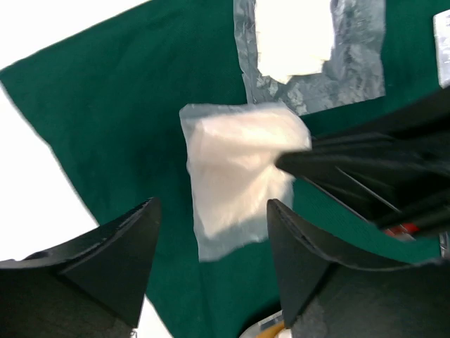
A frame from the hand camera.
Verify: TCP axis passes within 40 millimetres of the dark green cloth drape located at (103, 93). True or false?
false
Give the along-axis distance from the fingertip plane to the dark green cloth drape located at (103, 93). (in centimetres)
approximately 8.3 centimetres
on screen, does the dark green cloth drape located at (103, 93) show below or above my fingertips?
above
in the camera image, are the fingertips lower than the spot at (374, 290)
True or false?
false
